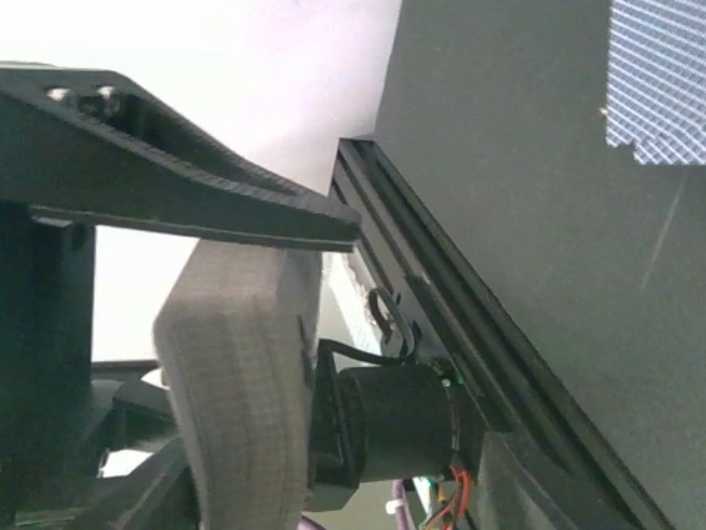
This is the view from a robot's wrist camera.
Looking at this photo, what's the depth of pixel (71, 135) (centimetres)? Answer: Roughly 9.2 centimetres
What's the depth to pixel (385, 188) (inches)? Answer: Roughly 17.9 inches
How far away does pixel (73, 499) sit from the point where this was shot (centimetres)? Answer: Roughly 12.6 centimetres
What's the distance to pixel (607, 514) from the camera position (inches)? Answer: Roughly 2.6 inches
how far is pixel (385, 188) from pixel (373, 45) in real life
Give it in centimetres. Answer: Roughly 15.3 centimetres
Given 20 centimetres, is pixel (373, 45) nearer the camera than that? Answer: No
